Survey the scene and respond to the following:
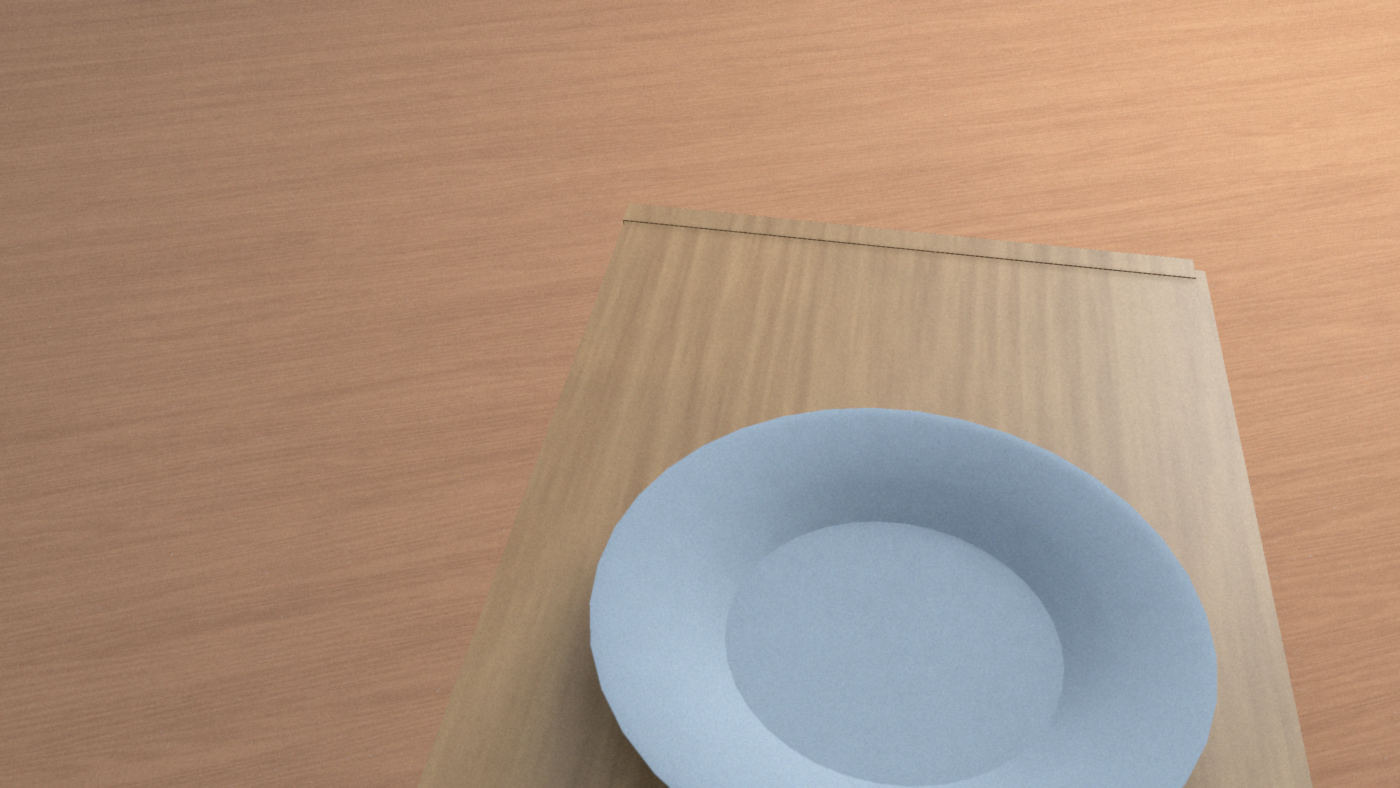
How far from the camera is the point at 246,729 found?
912mm

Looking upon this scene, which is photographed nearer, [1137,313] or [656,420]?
[656,420]

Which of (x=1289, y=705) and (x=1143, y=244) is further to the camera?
(x=1143, y=244)

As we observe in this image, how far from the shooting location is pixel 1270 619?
344 millimetres

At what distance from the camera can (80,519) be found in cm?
105.6

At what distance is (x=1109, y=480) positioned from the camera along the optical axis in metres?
0.382

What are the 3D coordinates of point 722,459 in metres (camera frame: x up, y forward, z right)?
(-0.017, 0.364, 0.006)

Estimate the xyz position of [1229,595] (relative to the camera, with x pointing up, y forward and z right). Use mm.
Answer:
(-51, 350, 134)

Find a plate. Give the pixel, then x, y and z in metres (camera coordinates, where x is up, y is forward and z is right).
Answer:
(898, 616), at (-0.054, 0.338, 0.048)

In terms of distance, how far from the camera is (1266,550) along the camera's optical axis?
105.1cm

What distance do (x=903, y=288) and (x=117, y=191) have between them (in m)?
1.177

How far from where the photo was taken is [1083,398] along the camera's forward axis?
408 mm

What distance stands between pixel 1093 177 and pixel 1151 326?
1.082 meters

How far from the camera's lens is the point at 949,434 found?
1.223ft

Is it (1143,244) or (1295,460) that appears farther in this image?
(1143,244)

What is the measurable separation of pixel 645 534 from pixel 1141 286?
20.4 cm

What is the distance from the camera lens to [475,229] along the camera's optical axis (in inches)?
53.86

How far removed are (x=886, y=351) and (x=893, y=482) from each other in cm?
6.8
